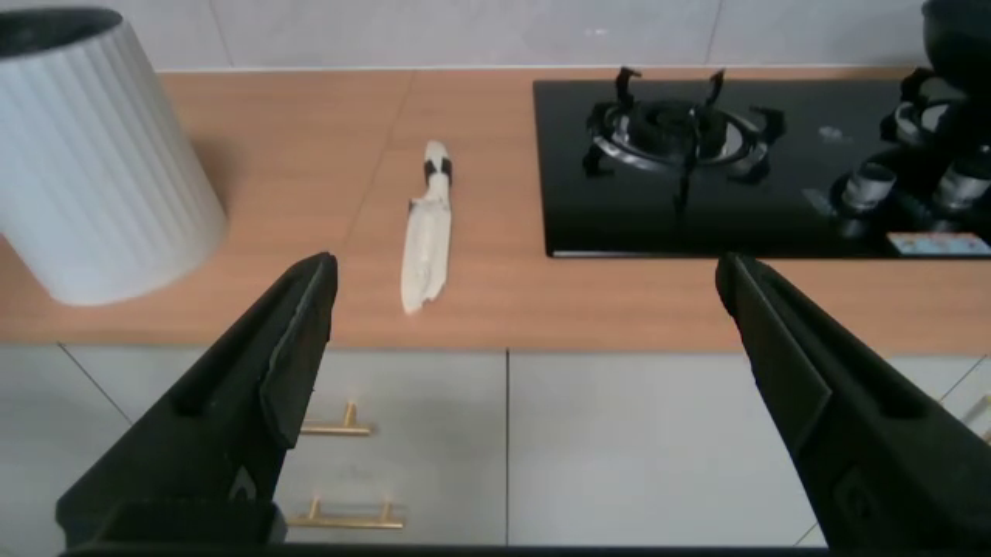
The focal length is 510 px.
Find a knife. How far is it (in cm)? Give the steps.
Pixel: (425, 245)
Edges: (406, 226), (451, 230)
Size in pixels = sqrt((451 - 406)**2 + (230 - 226)**2) = 45 px
Actual size ~ 4.6 cm
Depth = focal length * actual size / size in pixels = 510 * 4.6 / 45 = 52.1 cm
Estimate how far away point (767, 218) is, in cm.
53.8
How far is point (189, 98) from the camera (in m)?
0.772
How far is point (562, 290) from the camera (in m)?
0.460
